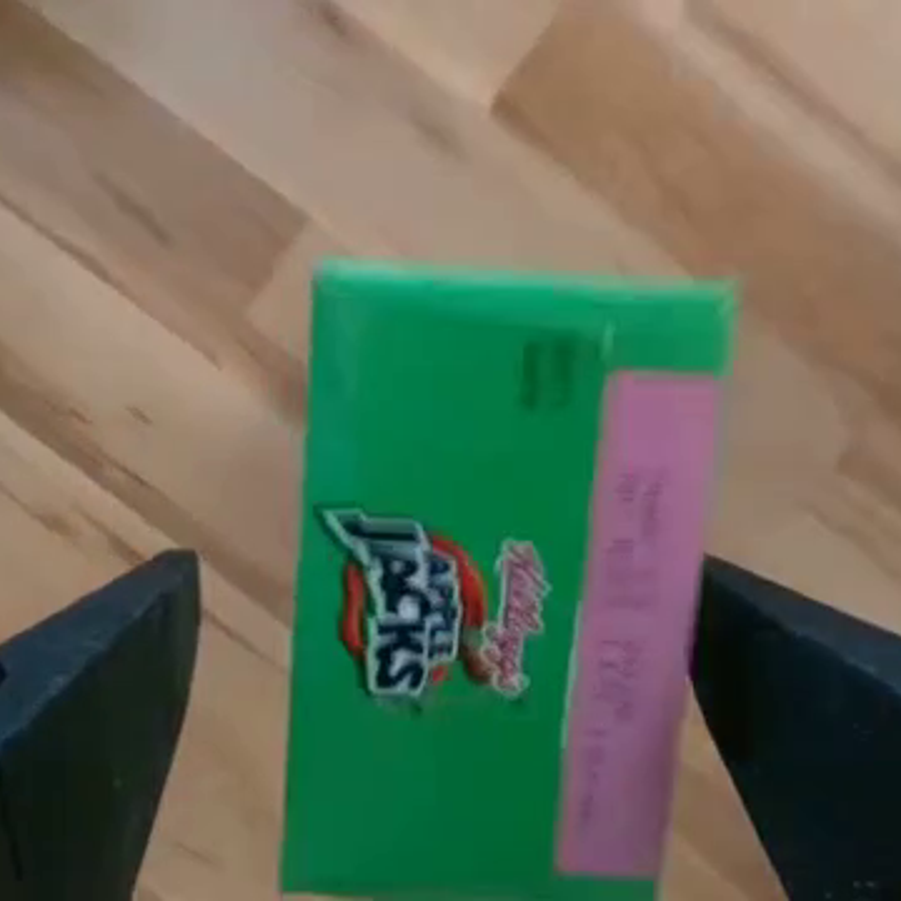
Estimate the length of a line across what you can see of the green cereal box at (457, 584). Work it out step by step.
Actual size ≈ 4.0 cm
Edges: (299, 575), (693, 599)
Size in the image = √((693 - 299)² + (599 - 575)²) = 395 px
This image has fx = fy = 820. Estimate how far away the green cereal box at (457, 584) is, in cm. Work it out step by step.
Distance from the camera = focal length · actual size / size in the image = 820 · 4.0 / 395 = 8.3 cm
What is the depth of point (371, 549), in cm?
8.3
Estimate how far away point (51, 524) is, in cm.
21.6
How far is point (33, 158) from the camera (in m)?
0.202
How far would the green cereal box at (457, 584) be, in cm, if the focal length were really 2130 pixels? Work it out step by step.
Distance from the camera = focal length · actual size / size in the image = 2130 · 4.0 / 395 = 21.6 cm
